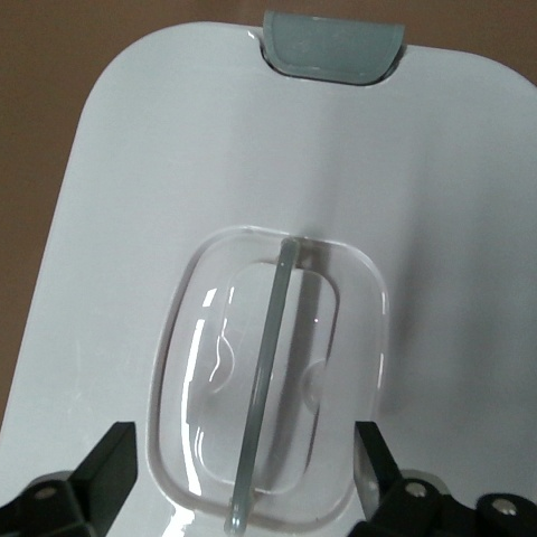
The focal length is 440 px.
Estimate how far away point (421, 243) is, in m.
0.215
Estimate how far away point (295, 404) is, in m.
0.209
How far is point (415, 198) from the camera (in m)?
0.218
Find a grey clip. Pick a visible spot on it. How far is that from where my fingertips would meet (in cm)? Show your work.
Where the fingertips would meet: at (244, 437), depth ≈ 16.4 cm
Grey clip: at (354, 53), depth ≈ 23.4 cm
Ahead = object depth − fingertip depth = 23.4 − 16.4 = 7.0 cm
Right of the fingertips ≈ 5.5 cm
Down from the fingertips ≈ -18.2 cm
Straight-line distance = √(ahead² + right² + down²) = √(7.0² + 5.5² + (-18.2)²) = 20.3 cm
